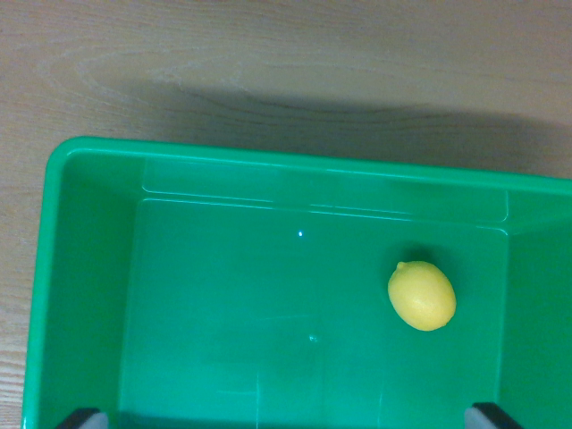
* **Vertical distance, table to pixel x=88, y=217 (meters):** 0.086
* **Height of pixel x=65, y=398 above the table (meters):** 0.098
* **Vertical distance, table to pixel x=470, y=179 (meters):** 0.129
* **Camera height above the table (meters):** 0.507
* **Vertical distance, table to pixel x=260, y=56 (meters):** 0.000
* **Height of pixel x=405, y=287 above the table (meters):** 0.045
